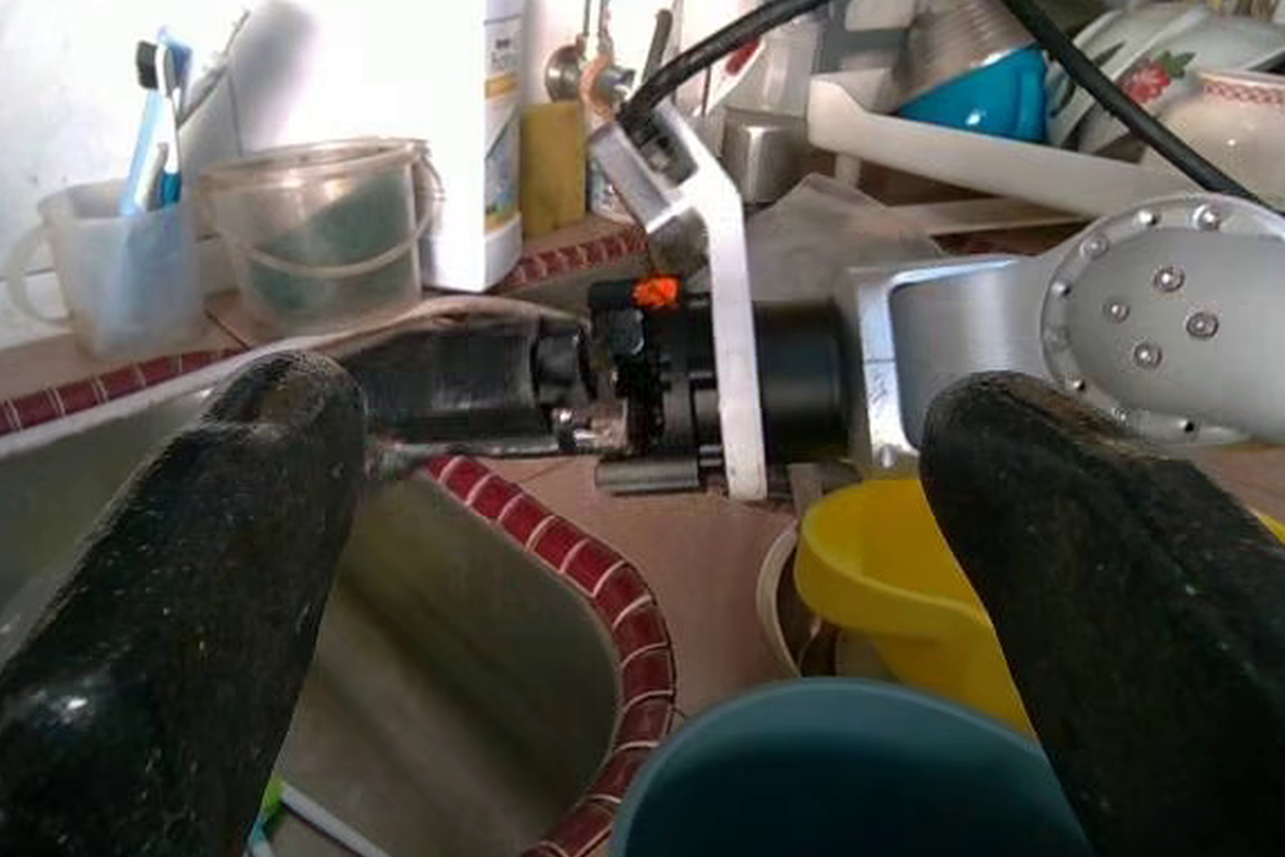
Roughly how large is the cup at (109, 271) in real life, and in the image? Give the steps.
Actual size ≈ 10.0 cm
Opposite edges: (7, 282), (196, 262)
Size in the image = √((196 − 7)² + (282 − 262)²) = 190 px
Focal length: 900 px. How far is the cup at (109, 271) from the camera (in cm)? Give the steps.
Distance from the camera = focal length × actual size ÷ size in the image = 900 × 10.0 ÷ 190 = 47.4 cm
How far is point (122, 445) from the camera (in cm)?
43.0
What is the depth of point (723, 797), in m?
0.160
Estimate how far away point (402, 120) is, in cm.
51.9
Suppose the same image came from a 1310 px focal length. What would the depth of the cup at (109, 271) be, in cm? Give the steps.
Distance from the camera = focal length × actual size ÷ size in the image = 1310 × 10.0 ÷ 190 = 68.9 cm
